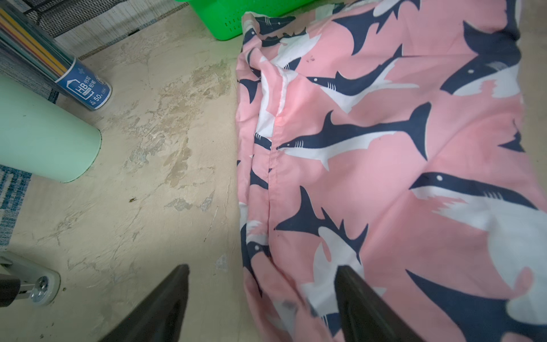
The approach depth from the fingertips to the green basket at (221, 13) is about 12 inches.
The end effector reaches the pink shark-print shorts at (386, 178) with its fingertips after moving 4 inches right, 0 inches up and 3 inches forward.
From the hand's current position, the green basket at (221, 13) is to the left.
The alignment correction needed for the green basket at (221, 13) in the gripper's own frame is 3 inches left and 6 inches up.
